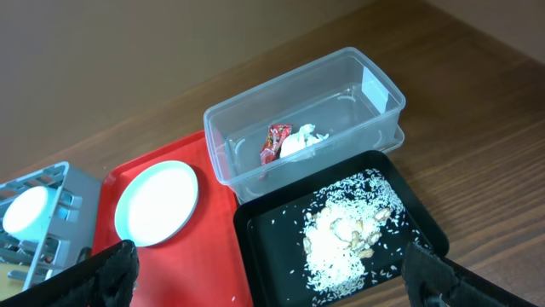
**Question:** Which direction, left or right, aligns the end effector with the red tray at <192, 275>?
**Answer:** left

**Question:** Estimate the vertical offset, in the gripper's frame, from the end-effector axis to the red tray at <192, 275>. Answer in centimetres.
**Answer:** down by 30.1 cm

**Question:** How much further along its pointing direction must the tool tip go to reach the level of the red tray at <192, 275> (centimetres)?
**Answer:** approximately 25.4 cm

